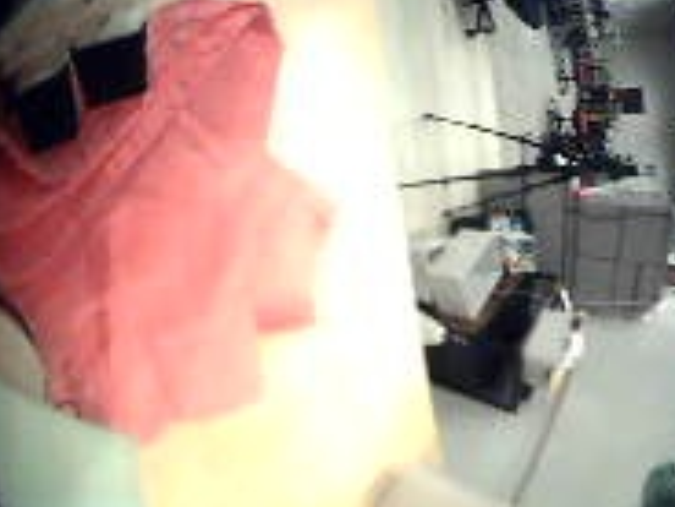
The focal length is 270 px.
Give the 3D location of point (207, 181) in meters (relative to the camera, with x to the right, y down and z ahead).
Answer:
(-0.108, -0.057, 0.223)

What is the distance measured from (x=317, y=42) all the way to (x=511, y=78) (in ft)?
10.309

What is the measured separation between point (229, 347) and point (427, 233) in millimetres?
1539

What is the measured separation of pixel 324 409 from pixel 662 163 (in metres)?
7.665

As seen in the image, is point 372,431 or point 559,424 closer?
point 372,431

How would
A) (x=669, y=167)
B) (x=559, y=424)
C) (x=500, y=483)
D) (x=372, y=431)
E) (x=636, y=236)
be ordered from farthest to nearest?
1. (x=669, y=167)
2. (x=636, y=236)
3. (x=559, y=424)
4. (x=500, y=483)
5. (x=372, y=431)

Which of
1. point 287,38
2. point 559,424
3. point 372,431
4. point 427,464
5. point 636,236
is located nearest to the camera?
point 287,38

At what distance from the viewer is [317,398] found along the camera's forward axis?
1.060ft

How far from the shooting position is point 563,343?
0.837 metres

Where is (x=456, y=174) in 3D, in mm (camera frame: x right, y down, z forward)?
(805, -569, 1760)

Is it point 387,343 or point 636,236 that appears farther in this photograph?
point 636,236

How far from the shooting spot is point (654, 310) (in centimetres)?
97.2

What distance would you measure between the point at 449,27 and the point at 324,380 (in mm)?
2295

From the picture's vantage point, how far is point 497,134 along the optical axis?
120.9 cm

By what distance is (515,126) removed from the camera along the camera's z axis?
2347 millimetres

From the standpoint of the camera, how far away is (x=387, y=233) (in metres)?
0.370

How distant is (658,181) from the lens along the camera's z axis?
315.2cm

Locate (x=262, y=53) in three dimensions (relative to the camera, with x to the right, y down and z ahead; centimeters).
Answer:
(-8.3, -18.3, 23.2)

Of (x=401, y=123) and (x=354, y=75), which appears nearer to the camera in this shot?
(x=354, y=75)

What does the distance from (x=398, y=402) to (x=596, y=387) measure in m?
1.342

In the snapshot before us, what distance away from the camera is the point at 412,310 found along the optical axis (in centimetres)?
41.7

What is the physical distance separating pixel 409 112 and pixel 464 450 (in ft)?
5.765

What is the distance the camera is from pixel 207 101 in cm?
21.7
